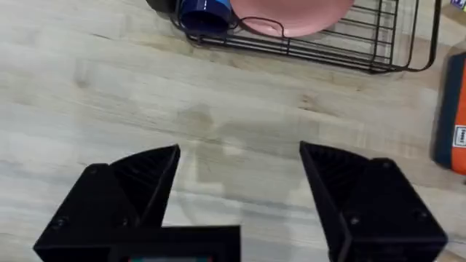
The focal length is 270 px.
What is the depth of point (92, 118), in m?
0.435
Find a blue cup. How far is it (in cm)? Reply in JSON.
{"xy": [207, 22], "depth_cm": 41.5}
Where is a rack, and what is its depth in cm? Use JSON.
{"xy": [366, 44], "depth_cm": 48.0}
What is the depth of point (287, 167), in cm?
46.0
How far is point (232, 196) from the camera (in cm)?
45.1
